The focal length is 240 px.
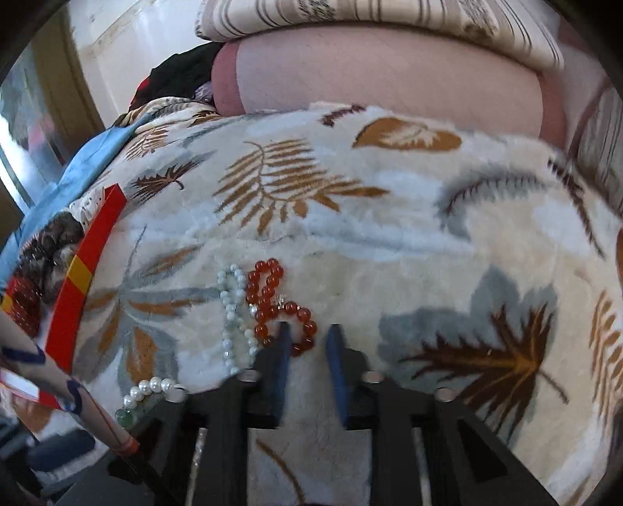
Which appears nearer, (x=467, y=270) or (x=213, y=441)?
(x=213, y=441)

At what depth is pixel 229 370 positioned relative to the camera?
0.382 feet

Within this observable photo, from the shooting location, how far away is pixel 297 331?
0.415ft

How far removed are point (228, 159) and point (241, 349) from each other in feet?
0.721

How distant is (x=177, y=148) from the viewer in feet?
1.005

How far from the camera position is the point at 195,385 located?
0.366 feet

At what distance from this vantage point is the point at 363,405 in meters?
0.069

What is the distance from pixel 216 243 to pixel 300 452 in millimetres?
150

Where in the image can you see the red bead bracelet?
(278, 306)

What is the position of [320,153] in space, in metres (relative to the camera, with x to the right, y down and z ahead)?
(0.013, -0.119, 0.227)

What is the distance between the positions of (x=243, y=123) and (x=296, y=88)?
13.7 cm

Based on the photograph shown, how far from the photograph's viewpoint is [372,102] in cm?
34.3

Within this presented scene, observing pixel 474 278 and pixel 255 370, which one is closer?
pixel 255 370

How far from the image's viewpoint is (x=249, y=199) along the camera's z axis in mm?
196

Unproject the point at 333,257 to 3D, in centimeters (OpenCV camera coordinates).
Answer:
(1.6, -0.7, 14.9)

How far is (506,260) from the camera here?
132 millimetres

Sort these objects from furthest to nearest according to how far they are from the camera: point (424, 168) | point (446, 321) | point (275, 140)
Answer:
point (275, 140), point (424, 168), point (446, 321)

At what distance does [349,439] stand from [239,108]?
0.553 m
